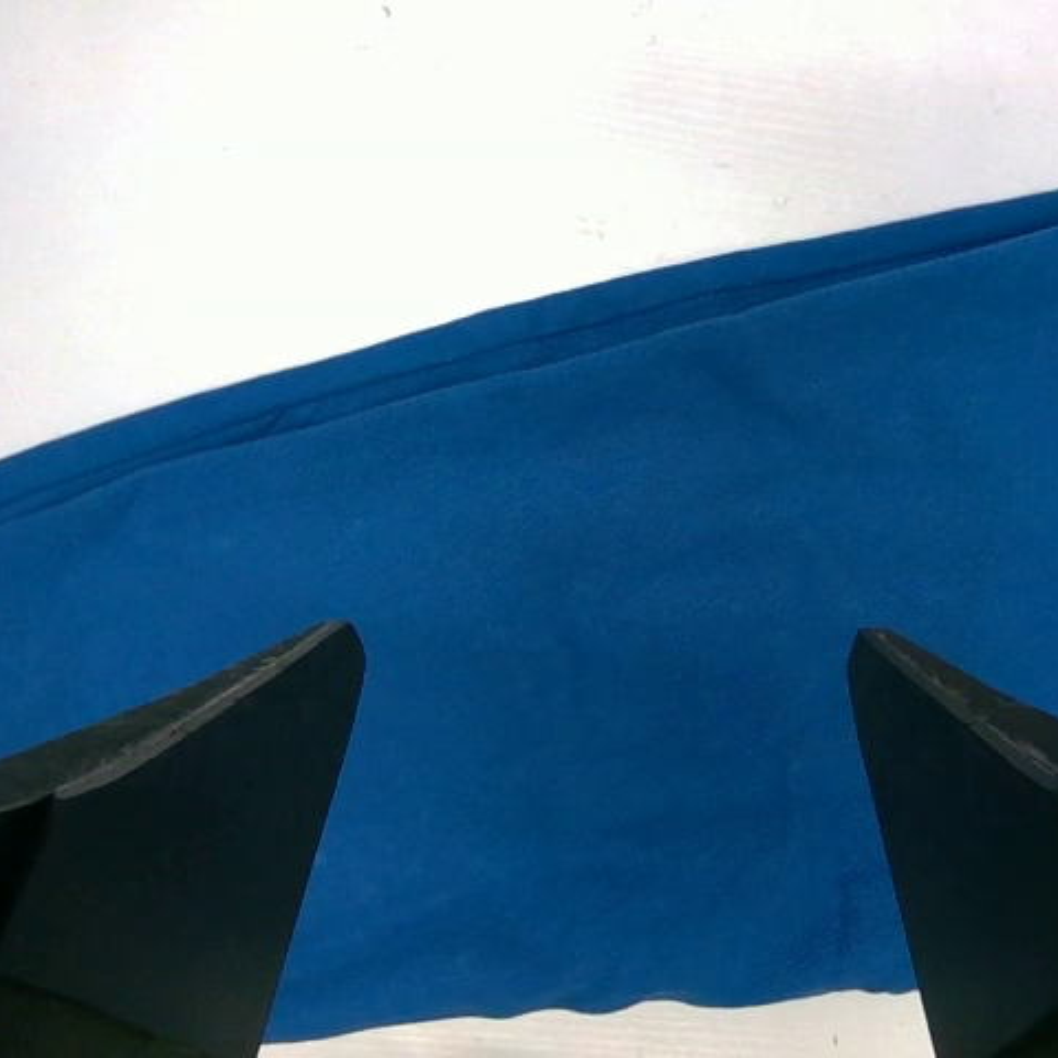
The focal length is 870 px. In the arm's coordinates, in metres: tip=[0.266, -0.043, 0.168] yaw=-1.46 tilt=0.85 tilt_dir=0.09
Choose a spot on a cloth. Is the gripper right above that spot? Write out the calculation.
Cloth: at (1034, 435)
Where the gripper would land: (612, 578)
Offset right in the picture ≈ 0.145 m
Offset up in the picture ≈ 0.049 m
Picture right, in the arm's axes = (cos(yaw), sin(yaw)) = (cos(-1.46), sin(-1.46)) = (0.111, -0.994)
Picture up, in the arm's axes = (-sin(yaw), cos(yaw)) = (0.994, 0.111)
Move = offset right × picture right + offset up × picture up = 0.145 × (0.111, -0.994) + 0.049 × (0.994, 0.111) = (0.065, -0.139) m
New position = tip + move = (0.266, -0.043) + (0.065, -0.139) = (0.331, -0.182) m
Length of the move = √(0.065² + (-0.139)²) = 0.153 m
Lined up (within 0.02 m)? 0.153 ≥ 0.02, so no
